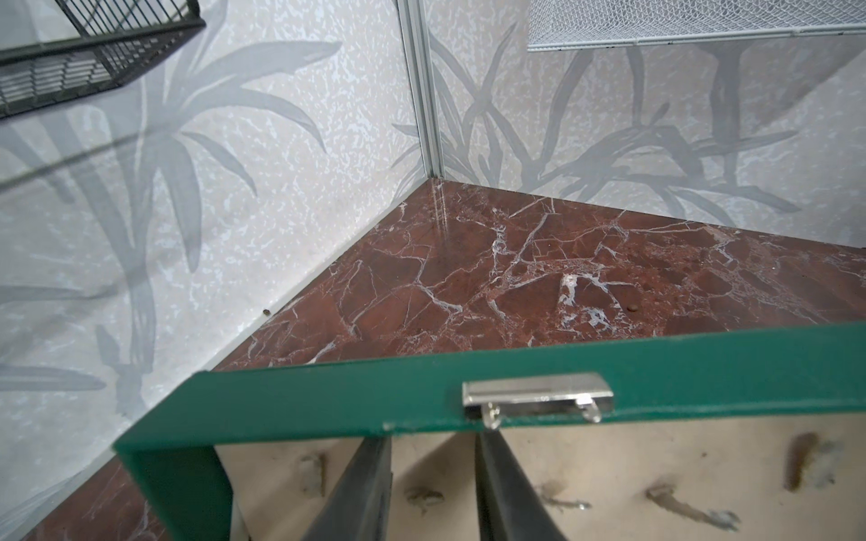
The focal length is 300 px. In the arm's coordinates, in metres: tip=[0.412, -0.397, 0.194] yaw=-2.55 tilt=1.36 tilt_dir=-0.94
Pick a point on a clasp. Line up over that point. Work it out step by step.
Clasp: at (537, 397)
Where the gripper would land: (431, 440)
Error right in the picture: about 0.029 m
Error up in the picture: about -0.006 m (measured in the arm's xy plane; from this camera angle, the point appears above the landing spot)
Picture right, in the arm's axes = (cos(yaw), sin(yaw)) = (cos(-2.55), sin(-2.55)) = (-0.830, -0.558)
Picture up, in the arm's axes = (-sin(yaw), cos(yaw)) = (0.558, -0.830)
Move = error right * picture right + error up * picture up = 0.029 * (-0.830, -0.558) + (-0.006) * (0.558, -0.830) = (-0.027, -0.011) m
Goal = tip + move = (0.412, -0.397) + (-0.027, -0.011) = (0.385, -0.408) m
Distance to move = sqrt((-0.027)^2 + (-0.011)^2) = 0.029 m
Already lined up (within 0.02 m)? 0.029 >= 0.02, so no
